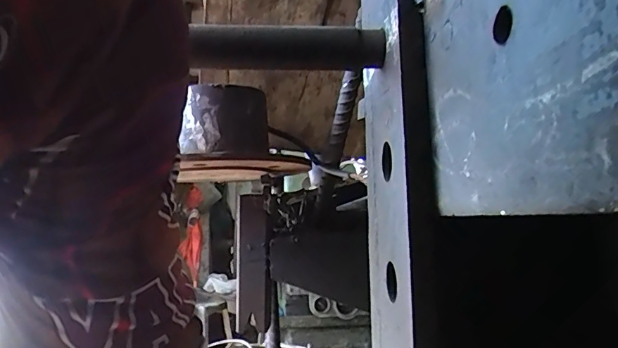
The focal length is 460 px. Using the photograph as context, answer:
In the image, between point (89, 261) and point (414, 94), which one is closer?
point (89, 261)

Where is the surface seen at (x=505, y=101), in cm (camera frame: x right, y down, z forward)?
(9.1, -3.4, 21.2)

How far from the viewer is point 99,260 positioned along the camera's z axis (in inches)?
8.73

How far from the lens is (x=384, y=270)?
1.230ft

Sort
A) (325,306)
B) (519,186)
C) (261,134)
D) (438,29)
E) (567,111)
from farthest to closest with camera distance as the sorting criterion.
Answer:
1. (325,306)
2. (261,134)
3. (438,29)
4. (519,186)
5. (567,111)

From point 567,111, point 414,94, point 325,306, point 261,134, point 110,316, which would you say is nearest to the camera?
point 567,111

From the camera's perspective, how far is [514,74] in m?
0.203

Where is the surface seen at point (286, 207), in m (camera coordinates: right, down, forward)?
(-0.030, 0.045, 0.611)

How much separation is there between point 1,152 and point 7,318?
4.16 inches

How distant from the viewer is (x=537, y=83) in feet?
0.601

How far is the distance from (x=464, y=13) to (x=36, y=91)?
0.214 metres

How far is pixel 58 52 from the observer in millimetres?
178

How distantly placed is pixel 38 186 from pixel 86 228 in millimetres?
28

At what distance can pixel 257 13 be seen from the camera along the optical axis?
1.909ft

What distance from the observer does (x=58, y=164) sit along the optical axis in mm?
207

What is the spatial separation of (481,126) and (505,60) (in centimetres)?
3.9

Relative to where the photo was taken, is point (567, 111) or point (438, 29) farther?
point (438, 29)

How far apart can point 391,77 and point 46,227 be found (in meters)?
0.244

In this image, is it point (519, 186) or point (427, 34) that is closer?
point (519, 186)

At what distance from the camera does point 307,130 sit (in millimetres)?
633

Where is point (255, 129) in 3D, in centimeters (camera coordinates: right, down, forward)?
(-6.2, -5.1, 52.4)

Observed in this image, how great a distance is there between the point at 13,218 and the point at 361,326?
1992mm

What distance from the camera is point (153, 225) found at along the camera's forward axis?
24.7 cm
